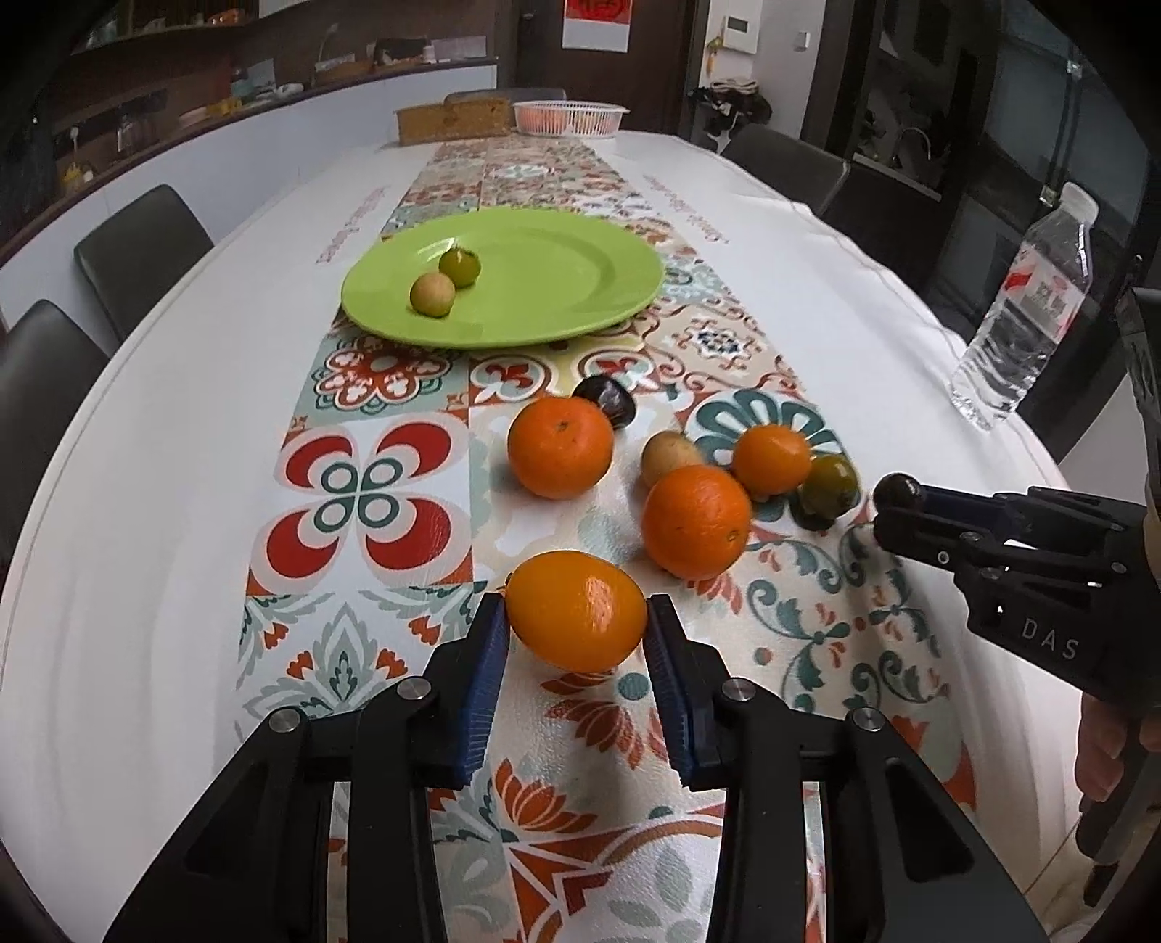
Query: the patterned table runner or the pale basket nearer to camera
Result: The patterned table runner.
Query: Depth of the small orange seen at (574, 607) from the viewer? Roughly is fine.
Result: 0.11 m.
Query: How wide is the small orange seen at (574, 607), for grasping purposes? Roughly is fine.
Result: 0.04 m.
